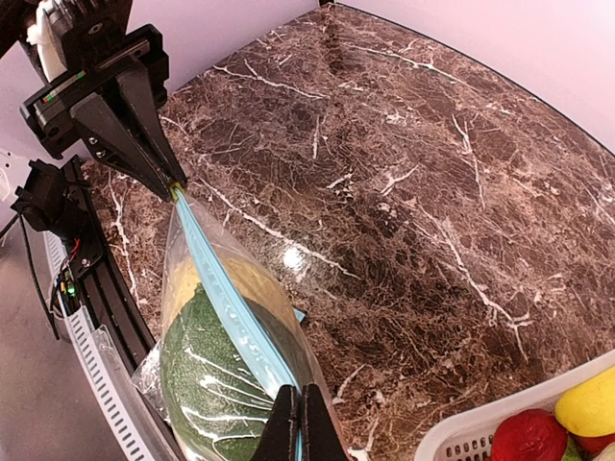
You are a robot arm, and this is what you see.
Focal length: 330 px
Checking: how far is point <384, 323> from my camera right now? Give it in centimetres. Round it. 34 centimetres
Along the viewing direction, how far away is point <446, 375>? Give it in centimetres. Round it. 30 centimetres
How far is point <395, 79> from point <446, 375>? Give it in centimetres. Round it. 46 centimetres
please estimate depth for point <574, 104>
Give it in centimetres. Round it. 41 centimetres
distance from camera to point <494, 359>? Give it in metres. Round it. 0.29 metres
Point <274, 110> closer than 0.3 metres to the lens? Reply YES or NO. NO
